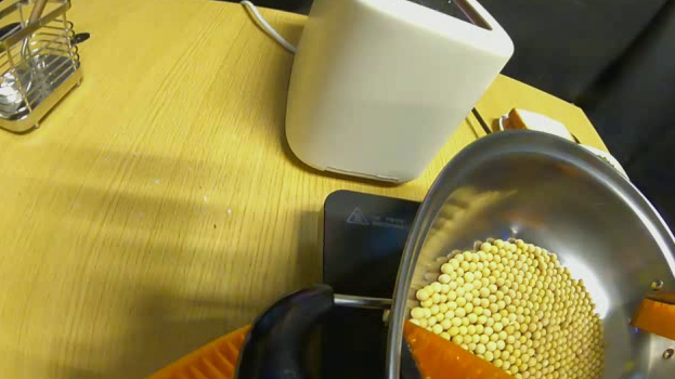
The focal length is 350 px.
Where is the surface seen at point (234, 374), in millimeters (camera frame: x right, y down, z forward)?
(-32, 66, 93)

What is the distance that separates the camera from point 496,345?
16.9 centimetres

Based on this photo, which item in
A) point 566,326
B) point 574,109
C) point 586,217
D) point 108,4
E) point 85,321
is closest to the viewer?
point 85,321

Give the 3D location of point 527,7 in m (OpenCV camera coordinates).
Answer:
(0.374, -0.401, 0.522)

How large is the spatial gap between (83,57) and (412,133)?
1.167 feet

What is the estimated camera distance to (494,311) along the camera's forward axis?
18.4 centimetres

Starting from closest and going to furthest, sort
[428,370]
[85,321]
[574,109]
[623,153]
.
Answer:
1. [428,370]
2. [85,321]
3. [574,109]
4. [623,153]

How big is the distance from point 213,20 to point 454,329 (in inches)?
18.43

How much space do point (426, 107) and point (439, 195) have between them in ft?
0.305

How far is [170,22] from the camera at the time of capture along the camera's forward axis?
0.367m

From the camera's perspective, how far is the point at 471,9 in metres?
0.205

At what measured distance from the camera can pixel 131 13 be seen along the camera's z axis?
1.174 feet

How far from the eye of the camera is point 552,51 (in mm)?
615

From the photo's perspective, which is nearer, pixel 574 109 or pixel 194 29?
pixel 194 29

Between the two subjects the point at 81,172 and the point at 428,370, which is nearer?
the point at 428,370

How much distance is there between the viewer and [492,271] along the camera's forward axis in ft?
0.672

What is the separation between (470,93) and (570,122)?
446mm

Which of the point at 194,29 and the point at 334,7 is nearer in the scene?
the point at 334,7

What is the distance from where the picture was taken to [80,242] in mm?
187

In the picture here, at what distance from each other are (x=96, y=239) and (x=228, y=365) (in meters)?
0.159

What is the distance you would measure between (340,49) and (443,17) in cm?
6.2

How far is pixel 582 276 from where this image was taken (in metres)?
0.223

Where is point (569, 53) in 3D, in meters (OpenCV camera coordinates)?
(0.536, -0.348, 0.617)
